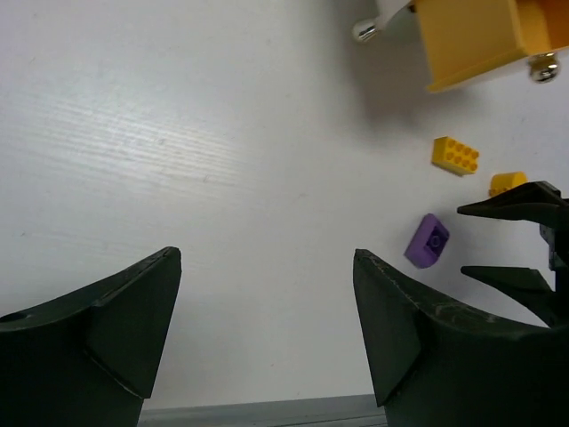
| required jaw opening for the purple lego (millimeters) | 41 |
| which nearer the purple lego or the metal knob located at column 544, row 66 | metal knob |
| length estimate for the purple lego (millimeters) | 62 |
